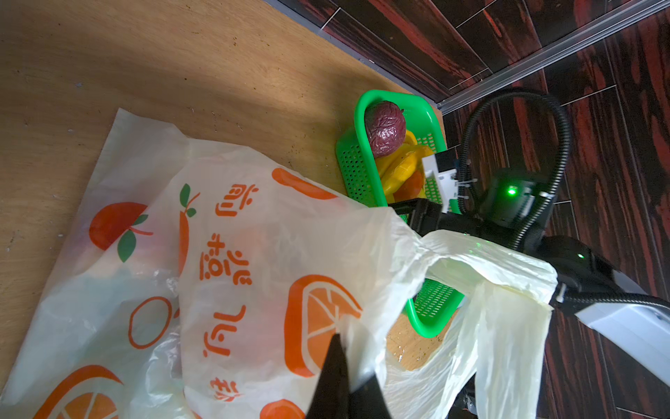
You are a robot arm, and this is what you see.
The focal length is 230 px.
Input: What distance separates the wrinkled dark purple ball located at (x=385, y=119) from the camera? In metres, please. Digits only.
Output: 0.331
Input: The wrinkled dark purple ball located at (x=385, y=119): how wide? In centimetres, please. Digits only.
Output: 5.8
